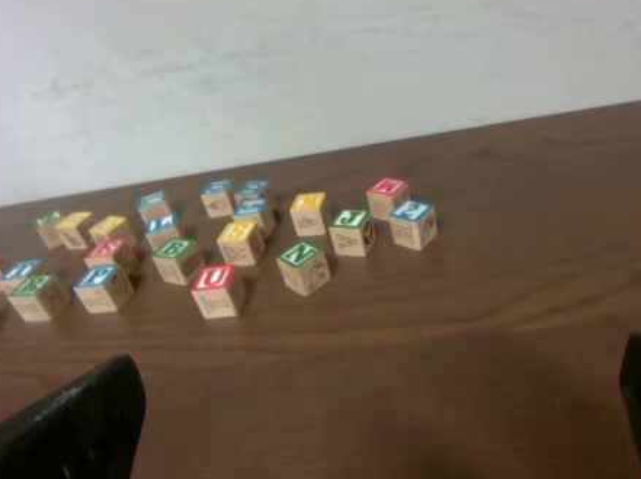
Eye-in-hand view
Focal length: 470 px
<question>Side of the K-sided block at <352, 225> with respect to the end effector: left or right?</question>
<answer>left</answer>
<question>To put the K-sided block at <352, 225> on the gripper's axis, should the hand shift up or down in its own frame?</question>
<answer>down</answer>
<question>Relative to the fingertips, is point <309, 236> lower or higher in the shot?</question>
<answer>higher</answer>
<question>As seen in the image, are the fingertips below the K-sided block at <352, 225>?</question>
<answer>yes</answer>
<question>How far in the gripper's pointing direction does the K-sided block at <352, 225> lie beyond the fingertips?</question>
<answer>291 mm</answer>
